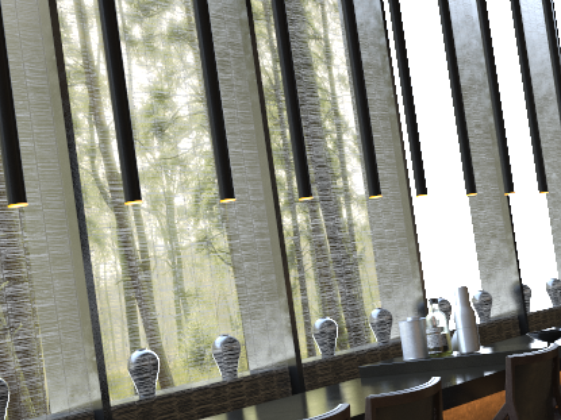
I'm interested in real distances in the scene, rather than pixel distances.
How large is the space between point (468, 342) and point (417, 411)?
85.3 inches

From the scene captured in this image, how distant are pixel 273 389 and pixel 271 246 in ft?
2.66

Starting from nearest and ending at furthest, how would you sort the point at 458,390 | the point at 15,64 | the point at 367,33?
the point at 458,390, the point at 15,64, the point at 367,33

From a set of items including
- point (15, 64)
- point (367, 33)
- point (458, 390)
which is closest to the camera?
point (458, 390)

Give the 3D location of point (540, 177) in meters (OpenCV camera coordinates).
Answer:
(1.54, -0.19, 7.01)

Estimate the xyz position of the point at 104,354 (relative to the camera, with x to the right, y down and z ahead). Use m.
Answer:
(-0.82, 0.68, 5.71)

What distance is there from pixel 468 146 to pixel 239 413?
1.98 m

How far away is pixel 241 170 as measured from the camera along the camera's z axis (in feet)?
22.1

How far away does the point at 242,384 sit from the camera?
646cm

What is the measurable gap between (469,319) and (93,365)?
1884mm

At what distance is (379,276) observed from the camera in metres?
8.19

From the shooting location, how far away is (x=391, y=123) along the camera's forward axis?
8100mm

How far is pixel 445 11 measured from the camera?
6337 millimetres

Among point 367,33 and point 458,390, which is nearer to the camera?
point 458,390

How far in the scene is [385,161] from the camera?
8.13 metres

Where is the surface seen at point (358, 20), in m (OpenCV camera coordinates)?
(0.53, -1.26, 7.99)

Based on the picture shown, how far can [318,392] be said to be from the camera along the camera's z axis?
580cm

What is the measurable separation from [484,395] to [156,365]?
66.7 inches

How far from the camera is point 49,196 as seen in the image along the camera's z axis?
18.8 feet

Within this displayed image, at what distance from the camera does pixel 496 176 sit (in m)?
9.28

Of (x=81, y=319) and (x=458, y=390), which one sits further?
(x=81, y=319)

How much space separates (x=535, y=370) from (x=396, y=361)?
165 cm
